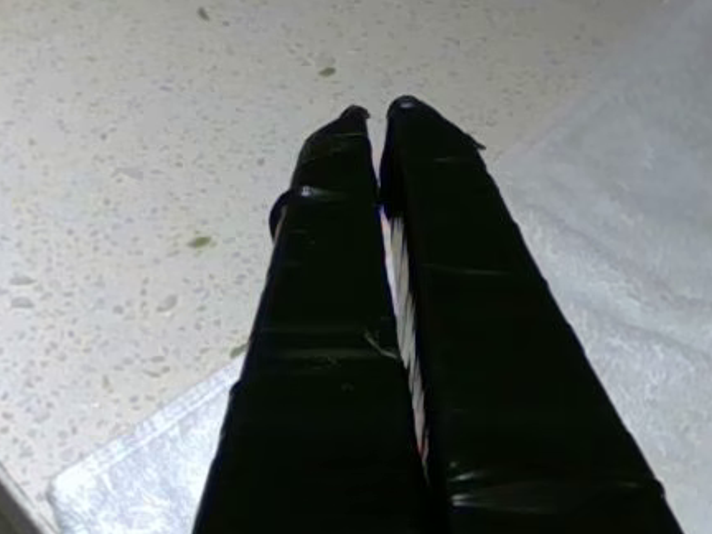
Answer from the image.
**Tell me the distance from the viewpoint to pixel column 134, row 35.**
Roughly 0.515 m from the viewpoint.

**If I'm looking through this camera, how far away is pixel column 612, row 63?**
0.508 m, roughly.

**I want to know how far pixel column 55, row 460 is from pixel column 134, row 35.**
~0.240 m

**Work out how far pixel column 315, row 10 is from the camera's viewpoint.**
Estimated at 0.533 m.

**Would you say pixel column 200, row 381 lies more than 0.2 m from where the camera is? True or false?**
true

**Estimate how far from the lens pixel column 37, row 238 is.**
About 0.422 m from the camera.

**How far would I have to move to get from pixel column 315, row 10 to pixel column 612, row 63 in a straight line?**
~0.149 m

